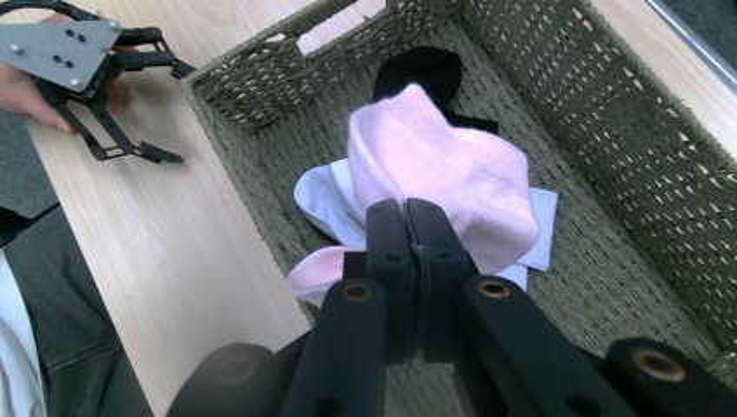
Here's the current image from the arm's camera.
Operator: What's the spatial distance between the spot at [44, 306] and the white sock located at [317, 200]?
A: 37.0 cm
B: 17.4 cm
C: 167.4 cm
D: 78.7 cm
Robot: A
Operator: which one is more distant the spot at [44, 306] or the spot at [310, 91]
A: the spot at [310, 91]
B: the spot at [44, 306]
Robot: B
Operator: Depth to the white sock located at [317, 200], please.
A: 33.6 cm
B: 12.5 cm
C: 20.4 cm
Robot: A
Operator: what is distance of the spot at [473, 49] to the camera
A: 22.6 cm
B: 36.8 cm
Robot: B
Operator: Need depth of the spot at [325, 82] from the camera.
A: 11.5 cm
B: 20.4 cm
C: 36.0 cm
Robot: C
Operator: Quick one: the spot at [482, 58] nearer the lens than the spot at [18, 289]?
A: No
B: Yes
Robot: B
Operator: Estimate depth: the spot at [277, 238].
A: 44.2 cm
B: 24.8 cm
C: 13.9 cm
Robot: B
